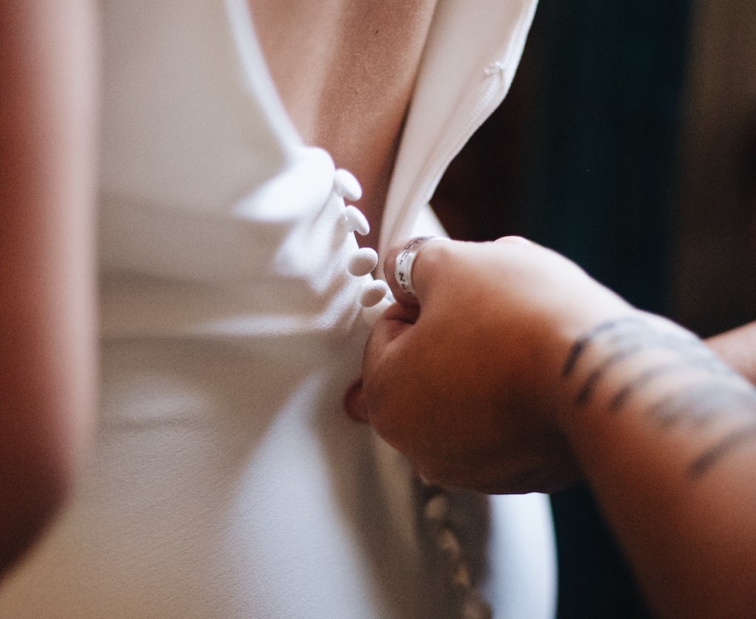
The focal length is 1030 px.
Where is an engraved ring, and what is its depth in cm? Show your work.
Position in the image: (409, 260)
Endpoints: (399, 286), (421, 237)
Size in pixels = sqrt((421 - 399)^2 + (286 - 237)^2) = 54 px
Physical size ≈ 2.0 cm
Depth = focal length * physical size / size in pixels = 1030 * 2.0 / 54 = 38.1 cm
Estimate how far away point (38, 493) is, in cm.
28.4
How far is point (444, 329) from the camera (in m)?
0.343
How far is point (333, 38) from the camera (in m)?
0.382
